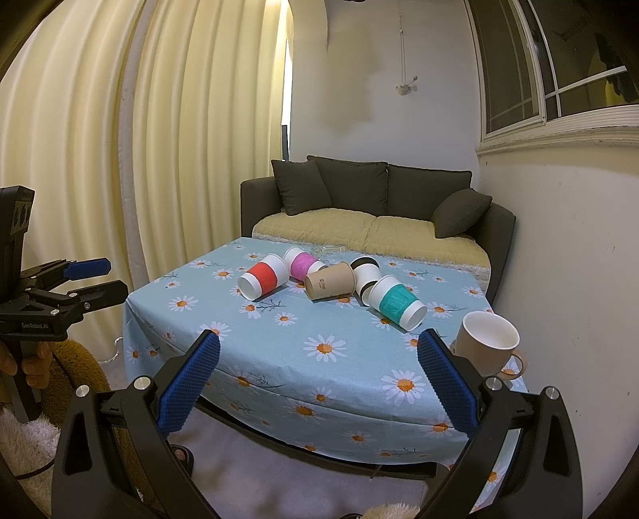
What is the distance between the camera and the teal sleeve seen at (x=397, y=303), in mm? Approx. 392mm
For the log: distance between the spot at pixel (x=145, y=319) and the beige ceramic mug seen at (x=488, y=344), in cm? Approx. 63.1cm
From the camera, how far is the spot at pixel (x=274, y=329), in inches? Approx. 15.6in
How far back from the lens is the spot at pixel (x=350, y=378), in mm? Approx. 300mm
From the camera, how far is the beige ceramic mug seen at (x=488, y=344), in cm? Approx. 27.3cm
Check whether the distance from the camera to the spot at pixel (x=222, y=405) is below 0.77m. Yes
